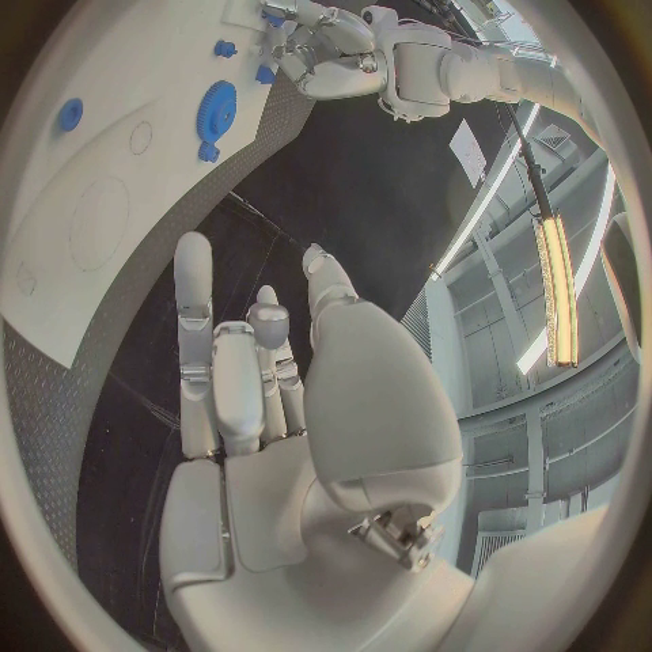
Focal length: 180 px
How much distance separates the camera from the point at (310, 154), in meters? roughly 0.743 meters
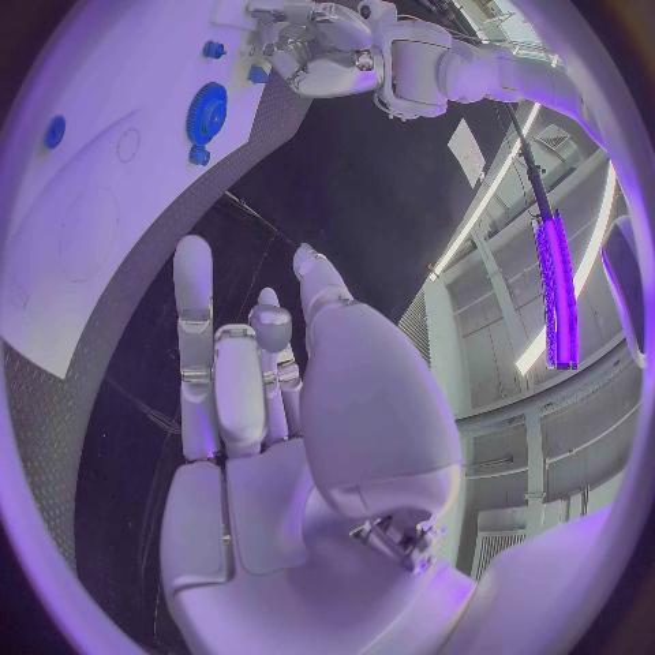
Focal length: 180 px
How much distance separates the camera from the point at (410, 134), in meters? roughly 0.689 meters
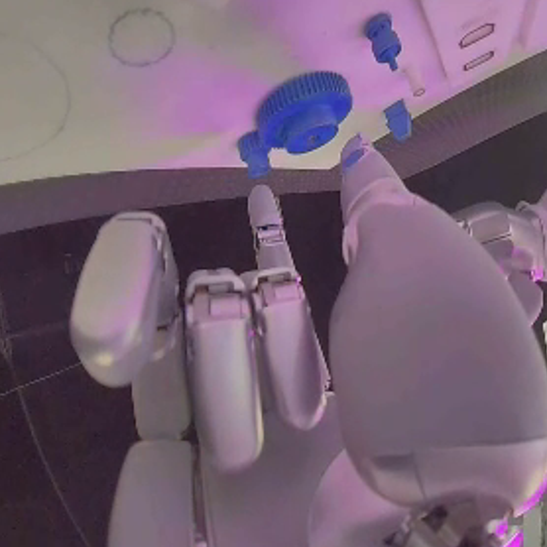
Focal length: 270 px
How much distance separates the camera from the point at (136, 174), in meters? roughly 0.163 meters
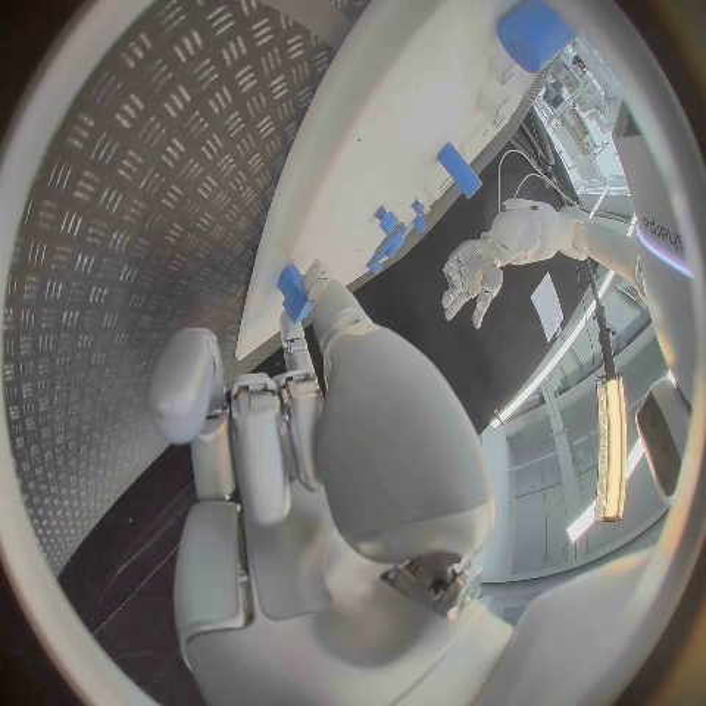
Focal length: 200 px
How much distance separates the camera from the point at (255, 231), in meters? roughly 0.084 meters
